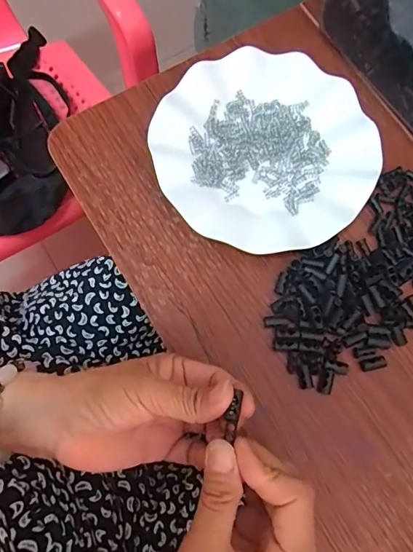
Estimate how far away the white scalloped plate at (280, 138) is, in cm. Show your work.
Endpoints: (148, 147), (382, 147)
Real size ~ 20.3 cm
Apparent size = 382 - 148 = 234 px
Focal length ~ 420 px
Distance = focal length * real size / apparent size = 420 * 20.3 / 234 = 36.4 cm
